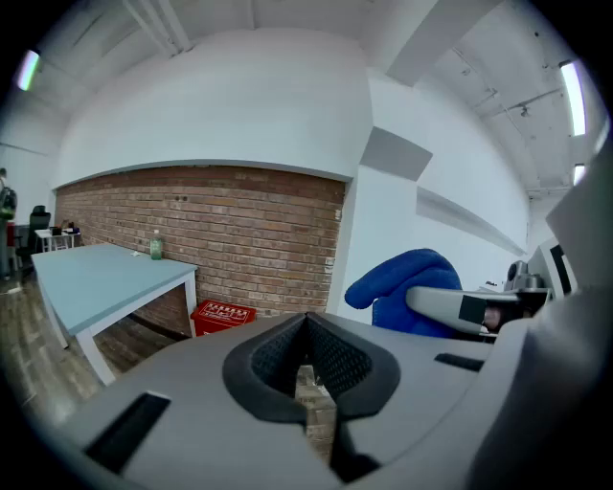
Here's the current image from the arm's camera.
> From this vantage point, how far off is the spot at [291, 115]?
649 mm or so.
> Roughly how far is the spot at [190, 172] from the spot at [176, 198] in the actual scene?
197 mm or so.
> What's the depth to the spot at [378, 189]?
Roughly 688 mm from the viewpoint.
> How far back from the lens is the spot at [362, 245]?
That's 707 mm.
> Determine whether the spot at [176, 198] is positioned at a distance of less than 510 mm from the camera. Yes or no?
no
